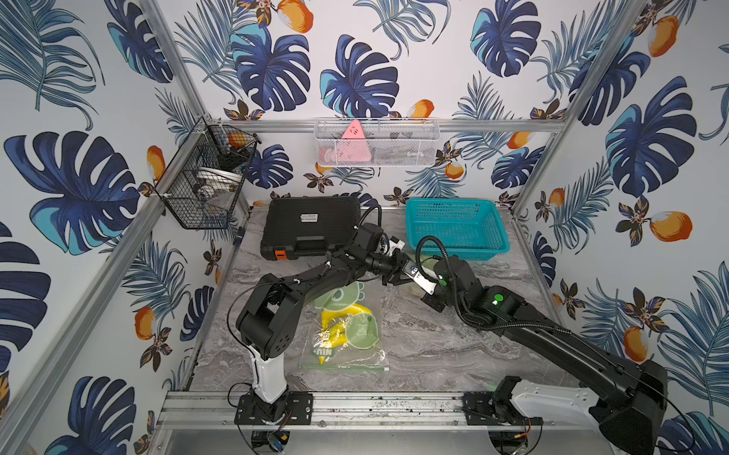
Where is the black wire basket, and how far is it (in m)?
(202, 186), 0.852 m
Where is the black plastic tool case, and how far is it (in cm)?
(301, 226), 108.8 cm
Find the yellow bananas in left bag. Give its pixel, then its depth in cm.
(333, 332), 87.3 cm
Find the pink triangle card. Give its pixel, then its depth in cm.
(352, 146), 92.9 cm
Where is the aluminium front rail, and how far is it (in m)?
(364, 410), 0.771 m
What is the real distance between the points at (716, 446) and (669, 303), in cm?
26.4
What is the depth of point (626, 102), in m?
0.737
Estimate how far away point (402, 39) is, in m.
0.772
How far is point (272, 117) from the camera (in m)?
0.938
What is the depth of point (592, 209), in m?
0.847
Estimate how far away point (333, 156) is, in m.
0.911
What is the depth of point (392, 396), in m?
0.788
